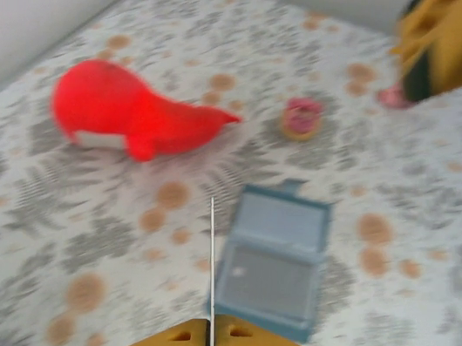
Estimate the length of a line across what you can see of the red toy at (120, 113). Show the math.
Actual size ≈ 17.9 cm
Edges: (56, 86), (197, 147)
Size in pixels = √((197 - 56)² + (147 - 86)²) = 154 px
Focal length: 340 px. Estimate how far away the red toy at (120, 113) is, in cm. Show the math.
Depth = focal length · actual size / size in pixels = 340 · 17.9 / 154 = 39.5 cm
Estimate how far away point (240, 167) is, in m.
0.439
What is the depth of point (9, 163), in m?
0.444
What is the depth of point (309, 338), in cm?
32.6
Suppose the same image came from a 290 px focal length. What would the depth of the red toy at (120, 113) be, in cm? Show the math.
Depth = focal length · actual size / size in pixels = 290 · 17.9 / 154 = 33.7 cm
